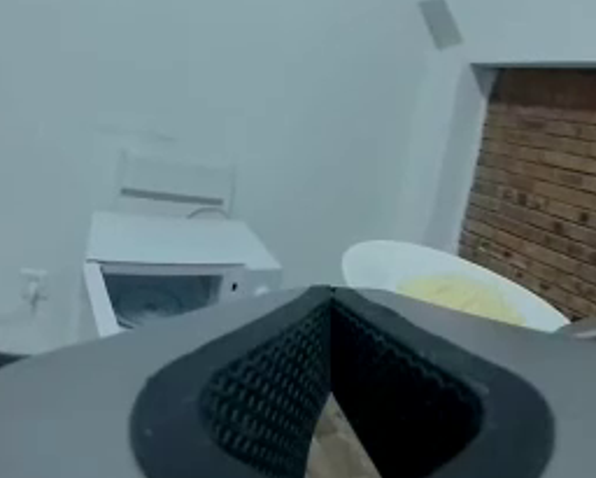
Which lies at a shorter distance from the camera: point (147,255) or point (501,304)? point (501,304)
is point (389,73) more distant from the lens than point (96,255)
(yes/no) yes
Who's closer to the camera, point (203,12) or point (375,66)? point (203,12)
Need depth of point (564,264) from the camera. 110.3cm
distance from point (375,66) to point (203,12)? 66.1cm
